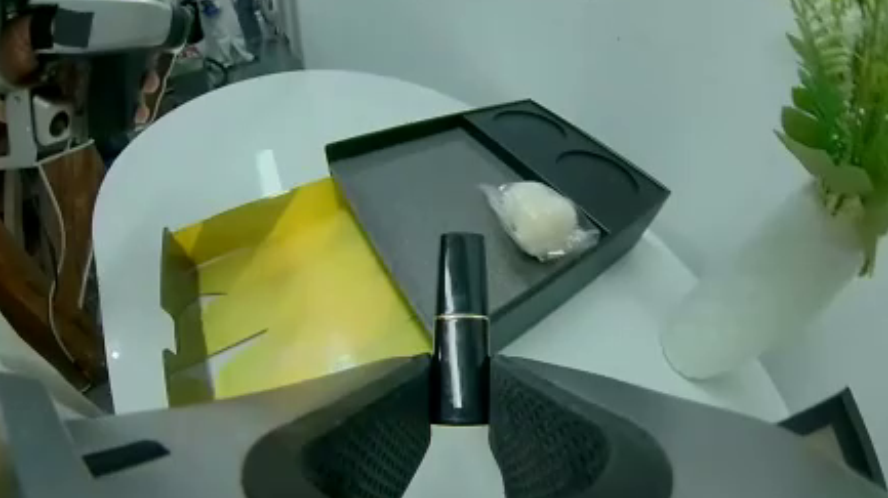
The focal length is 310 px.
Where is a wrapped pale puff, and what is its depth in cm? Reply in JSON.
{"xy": [538, 218], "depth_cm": 18.8}
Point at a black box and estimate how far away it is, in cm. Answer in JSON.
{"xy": [427, 185], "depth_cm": 25.3}
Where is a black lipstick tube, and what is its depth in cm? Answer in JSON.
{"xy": [460, 314], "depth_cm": 11.9}
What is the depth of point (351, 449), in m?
0.06
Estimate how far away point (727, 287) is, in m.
0.17
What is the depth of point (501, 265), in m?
0.20
